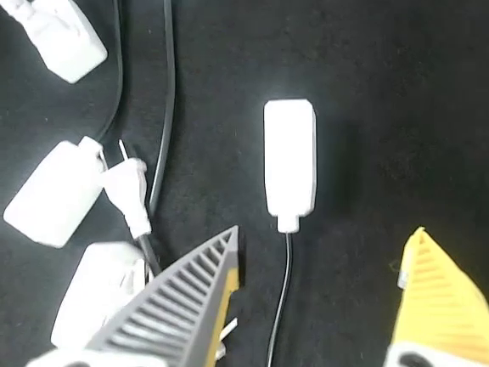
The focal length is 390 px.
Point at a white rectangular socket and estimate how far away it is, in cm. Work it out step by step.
Pixel: (289, 158)
Endpoints: (290, 99), (290, 232)
Size in pixels = 232 - 99 = 133 px
Physical size ≈ 5.8 cm
Distance from the camera = focal length × physical size / size in pixels = 390 × 5.8 / 133 = 17.0 cm
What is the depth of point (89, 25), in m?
0.227
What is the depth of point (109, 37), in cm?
23.4
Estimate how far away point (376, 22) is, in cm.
19.9
